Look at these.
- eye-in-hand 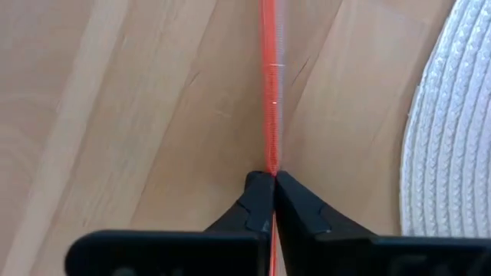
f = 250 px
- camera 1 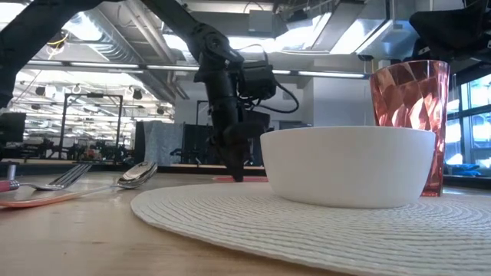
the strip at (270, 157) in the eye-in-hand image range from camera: 9.3 cm
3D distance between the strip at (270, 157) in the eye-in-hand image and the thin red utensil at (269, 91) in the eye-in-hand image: 2.4 cm
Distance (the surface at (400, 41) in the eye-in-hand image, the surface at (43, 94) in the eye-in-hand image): 12.8 cm
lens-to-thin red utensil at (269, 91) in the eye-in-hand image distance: 8.9 cm
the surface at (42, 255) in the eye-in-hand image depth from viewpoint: 9.7 cm
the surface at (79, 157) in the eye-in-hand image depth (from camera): 9.2 cm
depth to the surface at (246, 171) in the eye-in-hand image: 9.4 cm
